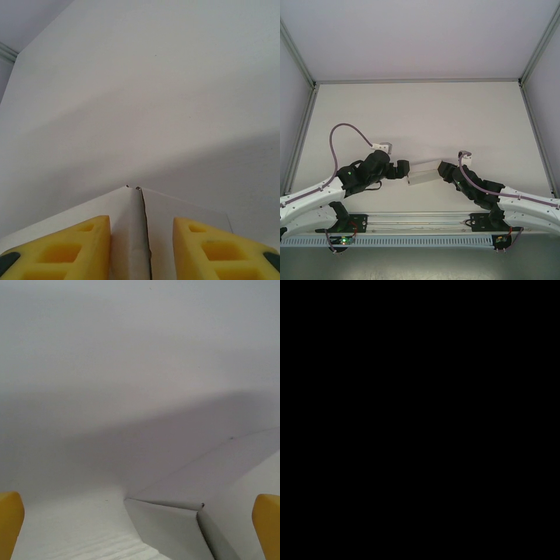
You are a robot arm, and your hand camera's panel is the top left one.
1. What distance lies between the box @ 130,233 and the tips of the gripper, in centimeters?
approx 1.4 cm
